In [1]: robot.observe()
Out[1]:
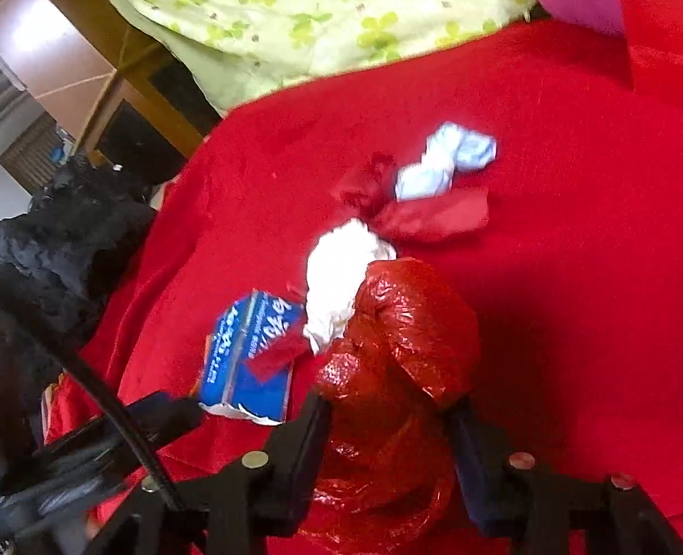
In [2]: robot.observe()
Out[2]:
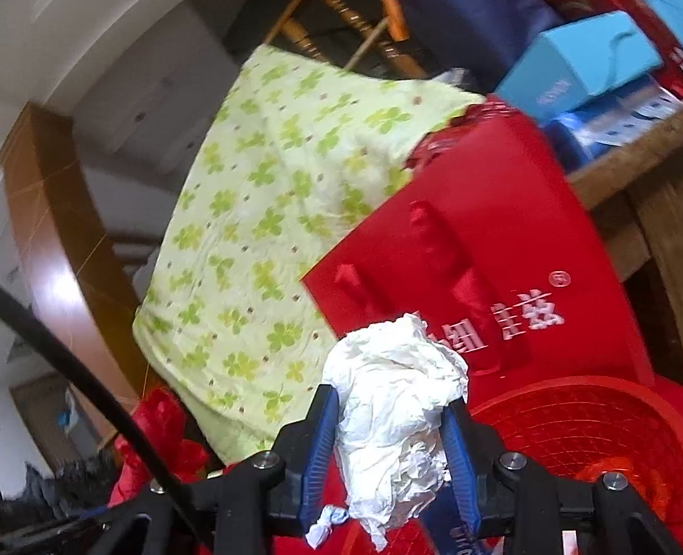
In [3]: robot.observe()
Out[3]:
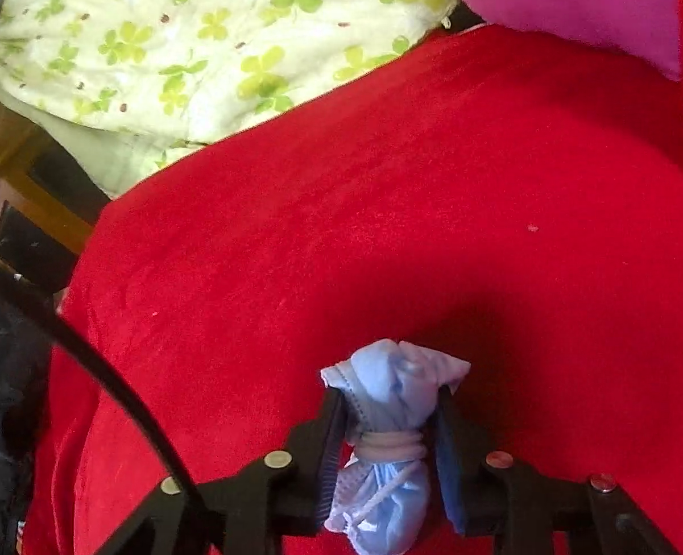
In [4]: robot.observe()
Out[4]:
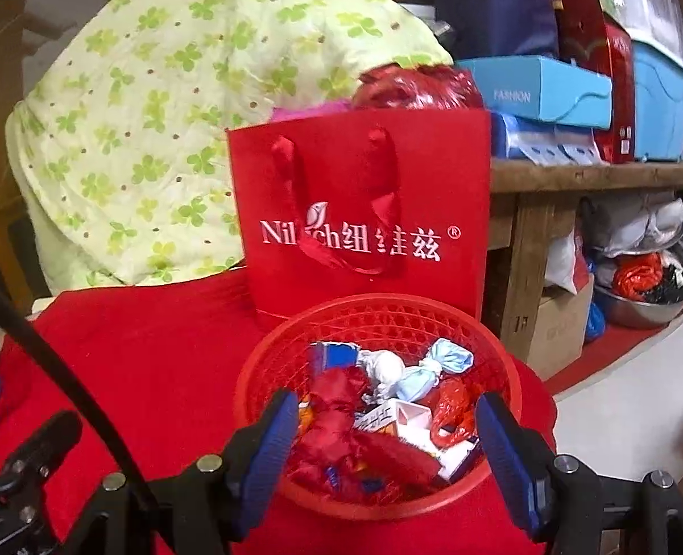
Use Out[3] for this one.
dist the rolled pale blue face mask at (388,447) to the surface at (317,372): 3.0 in
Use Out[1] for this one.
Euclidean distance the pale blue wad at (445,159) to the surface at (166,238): 21.6 in
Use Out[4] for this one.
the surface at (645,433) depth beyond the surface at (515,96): 5.5 in
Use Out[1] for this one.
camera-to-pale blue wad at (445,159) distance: 8.5 in
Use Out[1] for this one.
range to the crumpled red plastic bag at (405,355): 3.9 in
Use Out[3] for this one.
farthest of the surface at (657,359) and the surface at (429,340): the surface at (429,340)
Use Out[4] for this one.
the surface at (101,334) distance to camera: 26.8 in
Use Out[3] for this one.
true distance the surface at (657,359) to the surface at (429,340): 3.6 in
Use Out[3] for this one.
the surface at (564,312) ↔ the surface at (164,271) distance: 15.3 in
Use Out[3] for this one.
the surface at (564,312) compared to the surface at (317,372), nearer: the surface at (564,312)
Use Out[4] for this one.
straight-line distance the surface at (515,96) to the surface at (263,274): 19.9 in
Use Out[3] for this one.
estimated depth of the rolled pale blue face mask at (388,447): 3.8 in
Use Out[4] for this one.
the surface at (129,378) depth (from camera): 21.0 in
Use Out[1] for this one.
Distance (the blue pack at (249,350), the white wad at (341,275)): 3.6 in
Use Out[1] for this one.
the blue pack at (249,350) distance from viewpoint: 8.8 in
